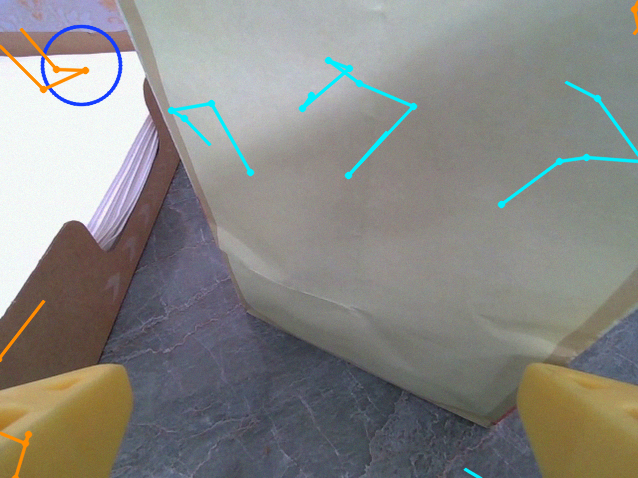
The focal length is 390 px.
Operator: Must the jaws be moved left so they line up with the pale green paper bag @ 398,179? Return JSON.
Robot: {"answer": false}
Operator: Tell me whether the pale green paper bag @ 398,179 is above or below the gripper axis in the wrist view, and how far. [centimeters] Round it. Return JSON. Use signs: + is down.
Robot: {"down_cm": -5}
